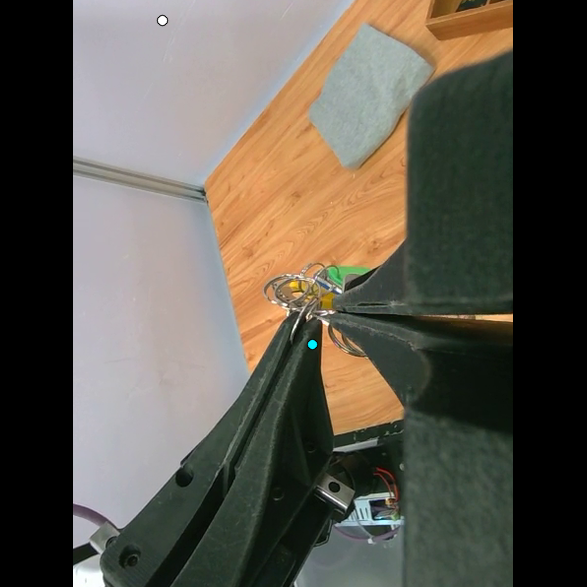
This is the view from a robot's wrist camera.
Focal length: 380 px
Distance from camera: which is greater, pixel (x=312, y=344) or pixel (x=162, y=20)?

Pixel (x=162, y=20).

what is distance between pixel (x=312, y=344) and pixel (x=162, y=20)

72 cm.

